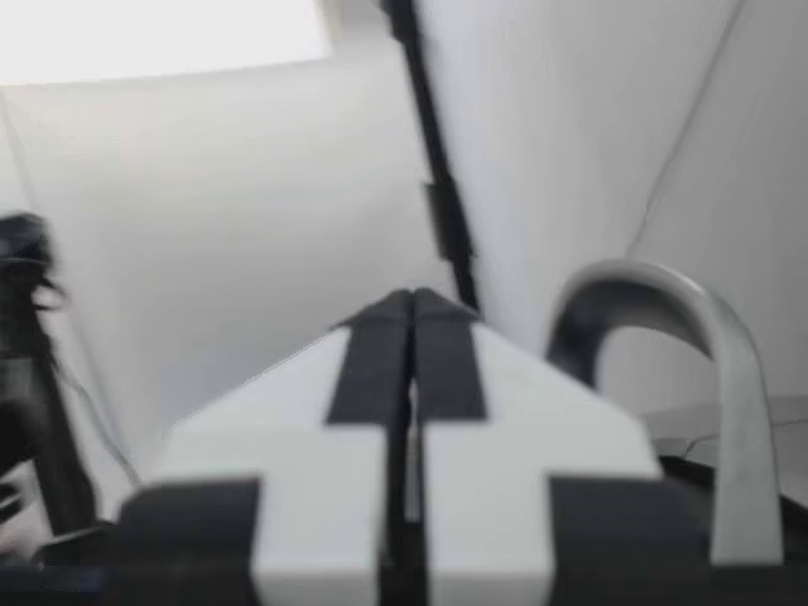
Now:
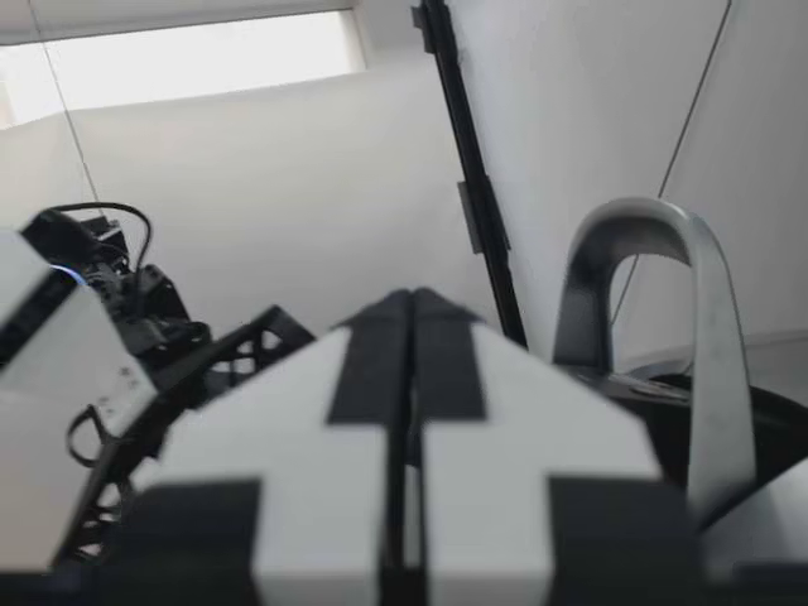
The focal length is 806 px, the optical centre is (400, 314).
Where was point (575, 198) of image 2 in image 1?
[548, 209]
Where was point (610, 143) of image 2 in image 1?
[589, 153]
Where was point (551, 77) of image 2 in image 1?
[526, 76]
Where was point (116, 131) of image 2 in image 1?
[51, 115]
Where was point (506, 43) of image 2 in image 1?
[479, 36]
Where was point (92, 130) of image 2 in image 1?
[24, 113]
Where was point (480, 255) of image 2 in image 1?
[444, 263]
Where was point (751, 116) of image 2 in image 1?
[751, 136]
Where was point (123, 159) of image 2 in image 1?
[58, 146]
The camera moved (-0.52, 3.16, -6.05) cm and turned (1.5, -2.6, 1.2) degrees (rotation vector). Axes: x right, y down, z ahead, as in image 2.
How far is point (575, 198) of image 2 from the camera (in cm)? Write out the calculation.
Match in image 1: (548, 209)
Lens distortion: small
Corrected for the turn = (548, 209) rotated by (-1.5, 2.6, -1.2) degrees = (584, 226)
Shift in y = 226 - 198 = 28 px
Pixels from centre = 226 - 314 = -88 px
Depth = (focal length × move down - pixels from centre × move ahead) / shift = (806 × 3.16 - (-88) × (-6.05)) / 28 = (2546.96 - 532.4) / 28 = 2014.56 / 28 = 71.9 cm
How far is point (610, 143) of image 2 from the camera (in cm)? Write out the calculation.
Match in image 1: (589, 153)
Lens distortion: small
Corrected for the turn = (589, 153) rotated by (-1.5, 2.6, -1.2) degrees = (624, 169)
Shift in y = 169 - 143 = 26 px
Pixels from centre = 169 - 314 = -145 px
Depth = (focal length × move down - pixels from centre × move ahead) / shift = (806 × 3.16 - (-145) × (-6.05)) / 26 = (2546.96 - 877.25) / 26 = 1669.71 / 26 = 64.2 cm
